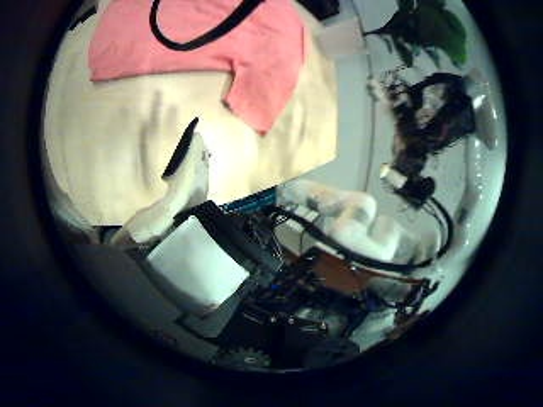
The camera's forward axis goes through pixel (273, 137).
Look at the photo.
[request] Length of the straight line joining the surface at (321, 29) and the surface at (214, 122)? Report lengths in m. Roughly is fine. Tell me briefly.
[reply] ~0.67m
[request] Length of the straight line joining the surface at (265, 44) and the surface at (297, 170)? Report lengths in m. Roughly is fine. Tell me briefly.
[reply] ~0.43m
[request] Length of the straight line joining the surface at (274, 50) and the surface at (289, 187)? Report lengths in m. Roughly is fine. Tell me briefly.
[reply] ~0.46m
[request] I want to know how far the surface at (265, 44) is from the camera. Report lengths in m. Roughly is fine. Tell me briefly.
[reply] Estimated at 0.31m.
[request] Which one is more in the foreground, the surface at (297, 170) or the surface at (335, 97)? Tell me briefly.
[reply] The nearer one is the surface at (297, 170).
